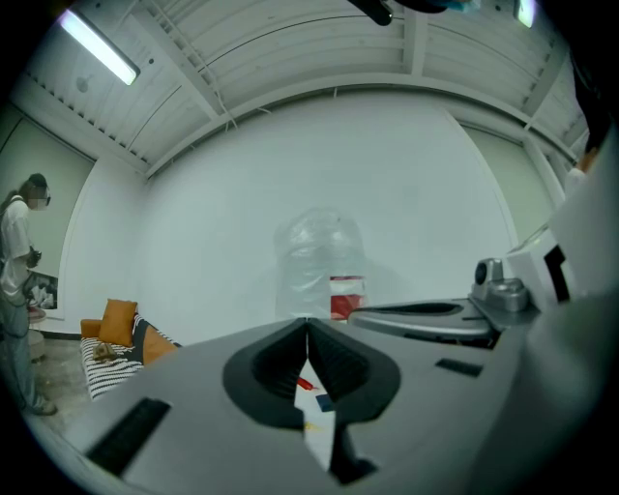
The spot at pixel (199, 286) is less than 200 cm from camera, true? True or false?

True.

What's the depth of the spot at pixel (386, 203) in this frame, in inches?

About 24.6 in.

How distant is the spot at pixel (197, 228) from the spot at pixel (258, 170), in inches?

About 23.7 in.

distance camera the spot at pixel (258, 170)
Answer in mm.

About 884 mm.

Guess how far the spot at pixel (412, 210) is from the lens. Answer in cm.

About 58.7 cm.

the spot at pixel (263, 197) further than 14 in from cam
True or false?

True.

